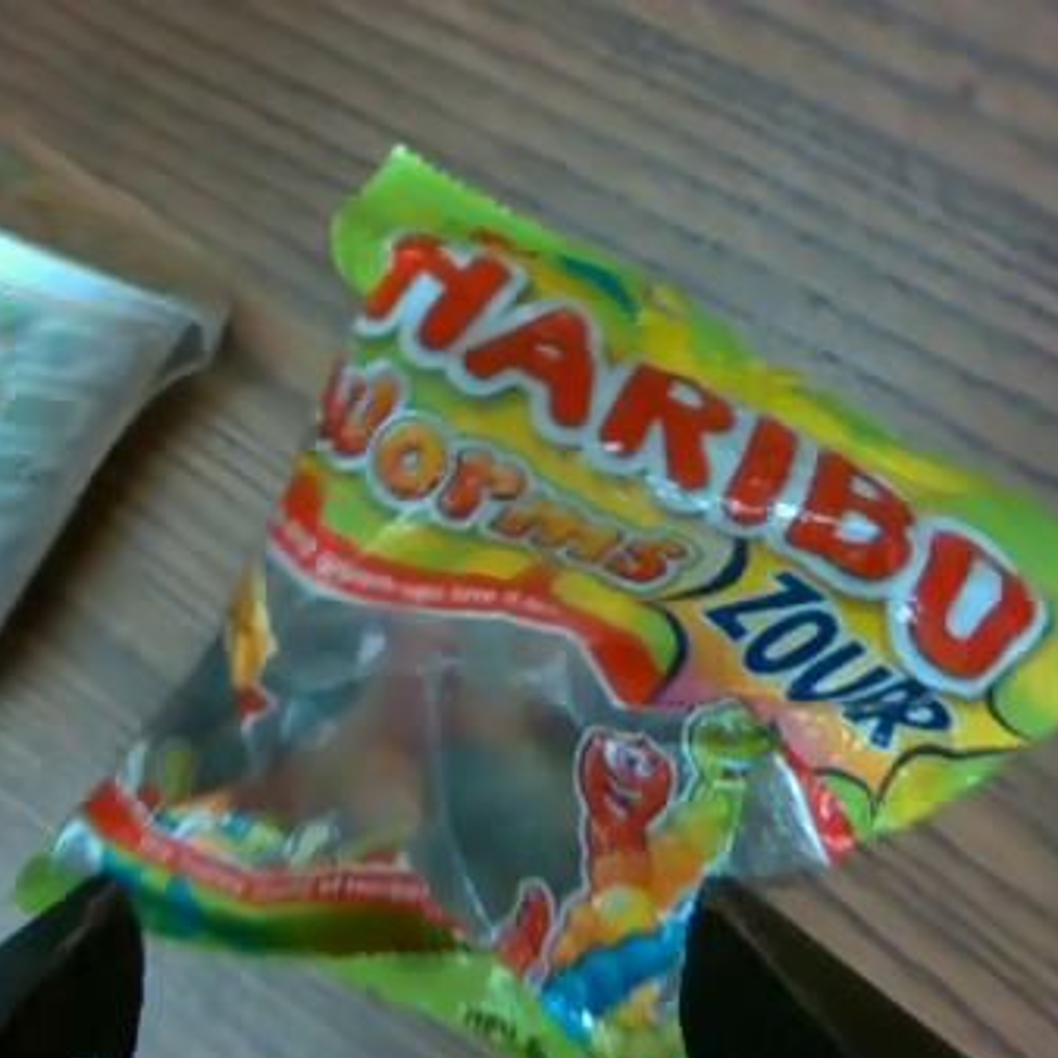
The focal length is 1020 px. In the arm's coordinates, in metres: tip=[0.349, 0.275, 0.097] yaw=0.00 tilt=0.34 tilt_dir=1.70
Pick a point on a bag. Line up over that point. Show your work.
Bag: at (636, 662)
Where the gripper would land: (429, 734)
Error right in the picture ≈ 0.032 m
Error up in the picture ≈ 0.013 m
Picture right, in the arm's axes = (cos(yaw), sin(yaw)) = (cos(0.00), sin(0.00)) = (1.000, 0.000)
Picture up, in the arm's axes = (-sin(yaw), cos(yaw)) = (0.000, 1.000)
Move = error right · picture right + error up · picture up = 0.032 · (1.000, 0.000) + 0.013 · (0.000, 1.000) = (0.032, 0.013) m
New position = tip + move = (0.349, 0.275) + (0.032, 0.013) = (0.381, 0.288) m
Length of the move = √(0.032² + 0.013²) = 0.035 m
Lined up before moving (within 0.02 m)? 0.035 ≥ 0.02, so no
